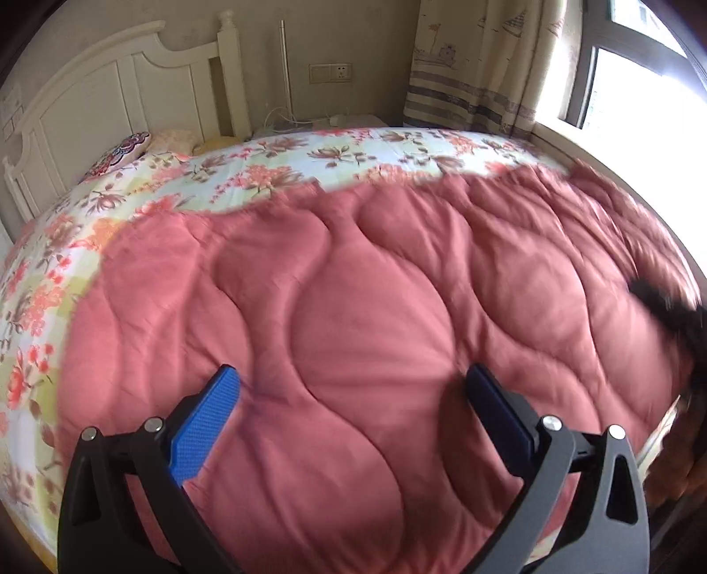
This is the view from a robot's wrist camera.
Query: Quick one: pixel (499, 142) nearer the lens than pixel (324, 69)? True or false?
Result: True
Query: From the camera, how far is pixel (158, 103)? Tell me briefly.
Result: Maybe 71.9 centimeters.
Query: In terms of distance to the camera, which is greater: pixel (390, 90) or pixel (448, 118)? Answer in a sentence.
Result: I'd go with pixel (390, 90).
Query: Pixel (561, 164) — depth? Answer in a sentence.
Result: It's 46.1 centimeters away.
